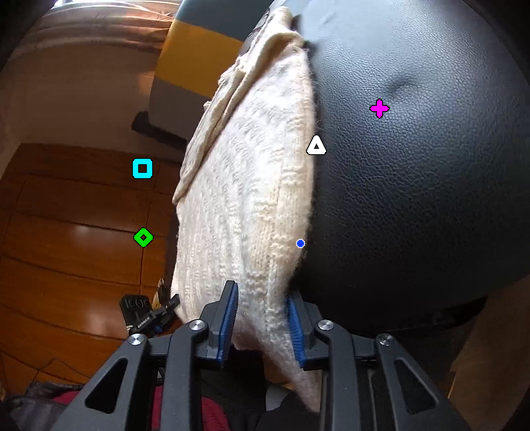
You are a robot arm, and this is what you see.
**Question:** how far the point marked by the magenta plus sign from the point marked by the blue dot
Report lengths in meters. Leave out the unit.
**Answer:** 0.094

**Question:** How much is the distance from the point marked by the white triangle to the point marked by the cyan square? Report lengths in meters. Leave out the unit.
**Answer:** 1.822

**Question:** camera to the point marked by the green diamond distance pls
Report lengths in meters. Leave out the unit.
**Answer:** 1.342

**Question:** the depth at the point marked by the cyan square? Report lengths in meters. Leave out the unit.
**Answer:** 1.514

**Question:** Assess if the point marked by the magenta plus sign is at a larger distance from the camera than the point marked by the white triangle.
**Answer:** No

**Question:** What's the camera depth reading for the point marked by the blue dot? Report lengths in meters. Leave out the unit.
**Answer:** 0.122

